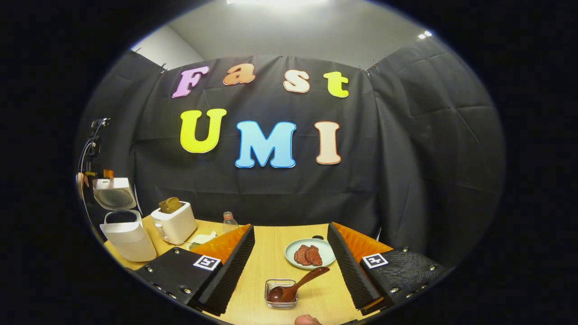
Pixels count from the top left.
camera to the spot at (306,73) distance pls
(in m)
0.877
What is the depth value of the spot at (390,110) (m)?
0.773
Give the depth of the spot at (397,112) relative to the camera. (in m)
0.725
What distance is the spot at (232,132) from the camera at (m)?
0.790
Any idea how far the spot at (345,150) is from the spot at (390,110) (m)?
0.510
